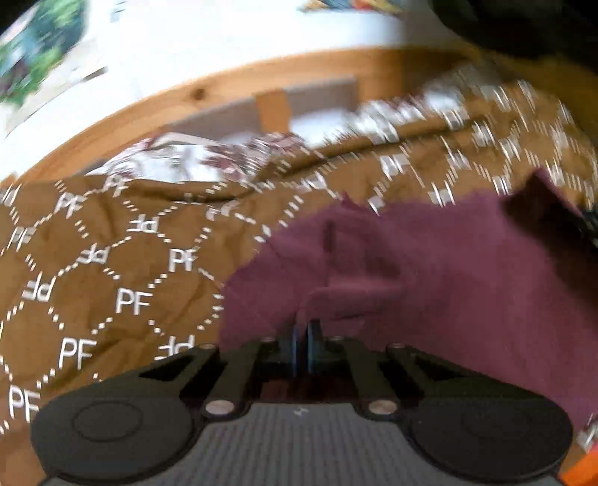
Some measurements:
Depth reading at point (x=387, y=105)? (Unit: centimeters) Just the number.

42.3

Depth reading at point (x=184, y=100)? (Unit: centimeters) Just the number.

34.7

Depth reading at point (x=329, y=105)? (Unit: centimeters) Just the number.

45.2

